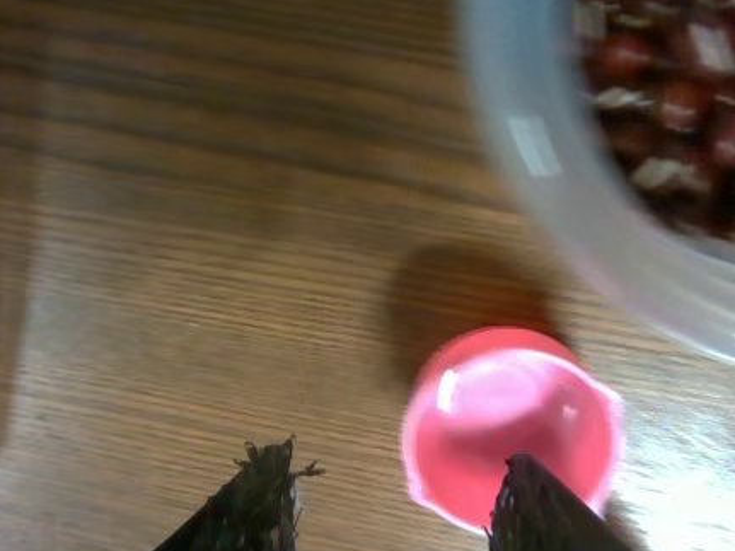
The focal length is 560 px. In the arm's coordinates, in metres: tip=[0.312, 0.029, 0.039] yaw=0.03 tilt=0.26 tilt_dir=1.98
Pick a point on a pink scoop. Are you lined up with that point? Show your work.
Pink scoop: at (507, 400)
Spot straight below the gripper: (418, 391)
Error right in the image ≈ 0.022 m
Error up in the image ≈ -0.004 m
Image right, in the arm's axes = (cos(yaw), sin(yaw)) = (cos(0.03), sin(0.03)) = (1.000, 0.030)
Image up, in the arm's axes = (-sin(yaw), cos(yaw)) = (-0.030, 1.000)
Move = error right × image right + error up × image up = 0.022 × (1.000, 0.030) + (-0.004) × (-0.030, 1.000) = (0.022, -0.003) m
Goal = tip + move = (0.312, 0.029) + (0.022, -0.003) = (0.334, 0.026) m
Length of the move = √(0.022² + (-0.003)²) = 0.022 m
Lined up (within 0.02 m)? 0.022 ≥ 0.02, so no
